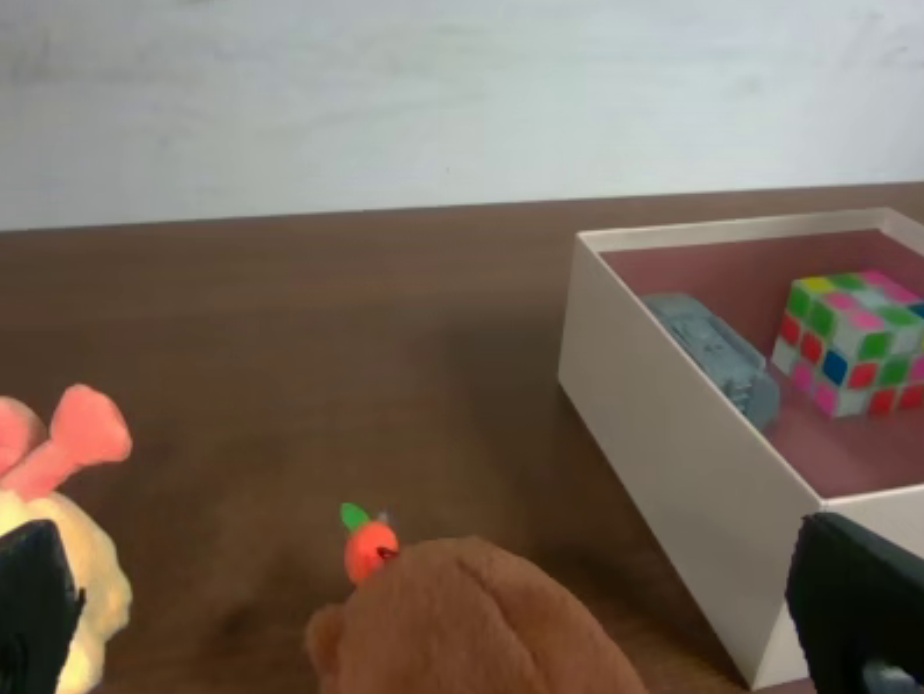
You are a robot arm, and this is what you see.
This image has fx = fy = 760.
> How far into the scene is the brown plush, counting from the camera? Answer in a sentence.
The distance from the camera to the brown plush is 187 mm.
> Exercise: find the lateral displacement from the fingertips to the brown plush. Answer in a sentence.
Laterally, the brown plush lies away from the gripper tips by 6 mm right.
